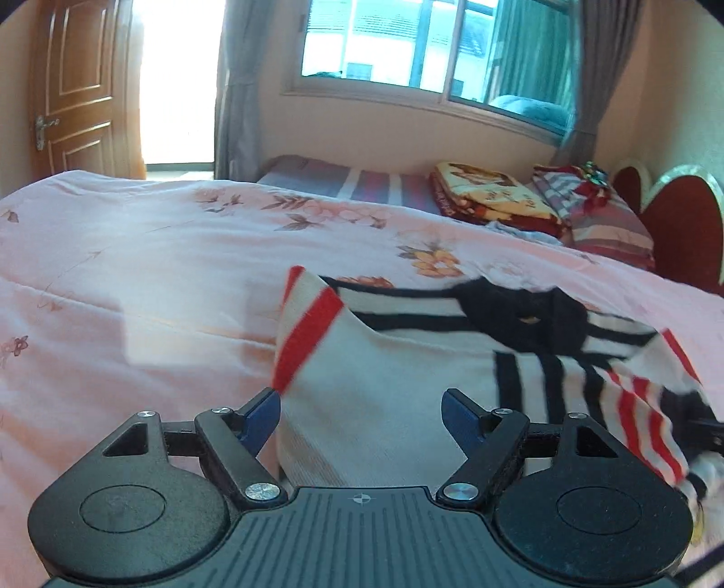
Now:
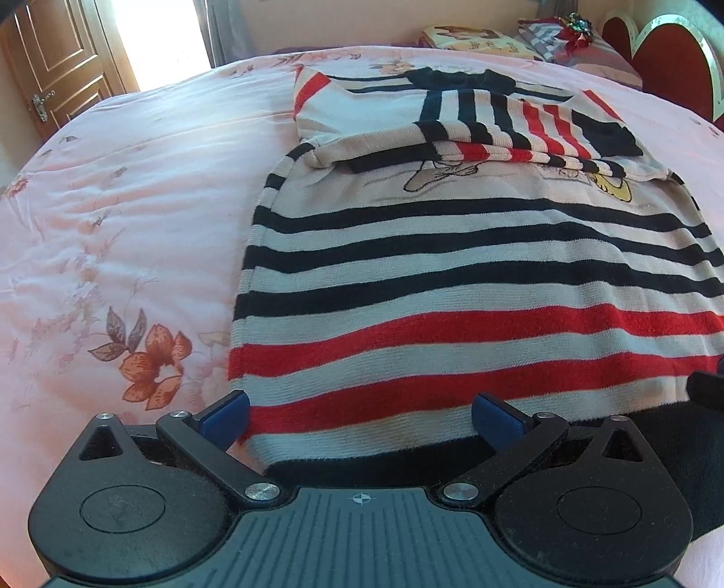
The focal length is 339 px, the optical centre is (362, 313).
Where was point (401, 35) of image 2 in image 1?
[413, 166]
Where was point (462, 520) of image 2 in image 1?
on the gripper
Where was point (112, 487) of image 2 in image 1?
on the gripper
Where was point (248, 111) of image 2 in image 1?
[205, 309]
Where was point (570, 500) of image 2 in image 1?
on the gripper
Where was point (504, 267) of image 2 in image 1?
out of view
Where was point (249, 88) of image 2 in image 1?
[221, 247]
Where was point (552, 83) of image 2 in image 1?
[616, 301]
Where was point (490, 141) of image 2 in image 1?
hidden
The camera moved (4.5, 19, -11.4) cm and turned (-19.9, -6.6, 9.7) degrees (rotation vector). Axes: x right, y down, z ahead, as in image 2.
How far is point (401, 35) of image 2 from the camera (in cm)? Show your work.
In image 1: (413, 166)
Lens distortion: too large to triangulate
Estimated depth ≈ 139.9 cm
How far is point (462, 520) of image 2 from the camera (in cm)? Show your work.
In image 1: it moves with the camera, so can't triangulate
Estimated depth ≈ 5.2 cm
